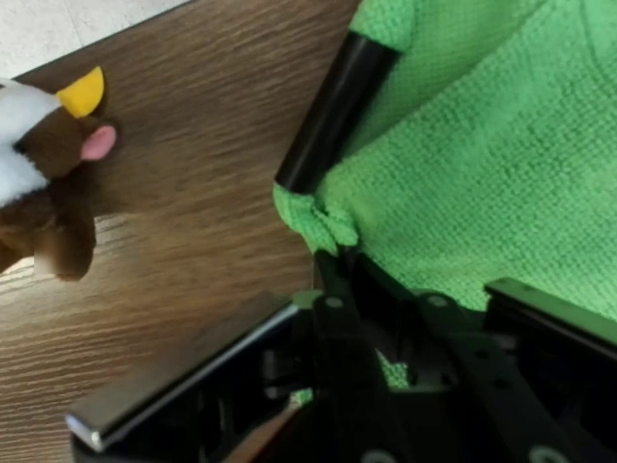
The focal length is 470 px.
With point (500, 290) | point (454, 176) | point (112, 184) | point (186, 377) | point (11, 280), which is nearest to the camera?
point (186, 377)

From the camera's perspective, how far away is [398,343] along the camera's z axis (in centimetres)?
13.3

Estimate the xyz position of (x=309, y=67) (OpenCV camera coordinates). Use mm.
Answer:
(0, -50, 146)

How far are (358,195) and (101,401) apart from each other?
0.098 m

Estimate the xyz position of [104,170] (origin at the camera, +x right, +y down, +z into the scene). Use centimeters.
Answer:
(-7.5, -2.2, 16.7)

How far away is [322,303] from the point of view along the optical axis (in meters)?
0.121

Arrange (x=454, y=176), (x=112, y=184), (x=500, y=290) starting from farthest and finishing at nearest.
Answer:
(x=112, y=184)
(x=454, y=176)
(x=500, y=290)

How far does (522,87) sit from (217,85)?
0.298 ft

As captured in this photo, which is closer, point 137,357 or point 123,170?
point 123,170

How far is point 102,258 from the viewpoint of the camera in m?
0.184

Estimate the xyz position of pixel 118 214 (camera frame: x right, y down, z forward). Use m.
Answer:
(-0.072, -0.006, 0.174)

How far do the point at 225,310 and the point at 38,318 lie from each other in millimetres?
88

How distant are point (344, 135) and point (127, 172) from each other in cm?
7.9

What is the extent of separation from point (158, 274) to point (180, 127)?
0.061 metres

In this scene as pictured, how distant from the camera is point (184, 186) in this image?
0.167 m

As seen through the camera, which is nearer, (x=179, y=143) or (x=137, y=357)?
(x=179, y=143)

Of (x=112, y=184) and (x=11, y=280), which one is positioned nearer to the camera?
(x=112, y=184)

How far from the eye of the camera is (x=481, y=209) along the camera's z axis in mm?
152

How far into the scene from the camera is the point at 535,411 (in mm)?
80

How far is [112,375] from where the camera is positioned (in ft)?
0.682

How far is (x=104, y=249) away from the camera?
0.181 m

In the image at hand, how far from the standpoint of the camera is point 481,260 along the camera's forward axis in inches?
6.28

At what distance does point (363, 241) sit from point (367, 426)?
92mm
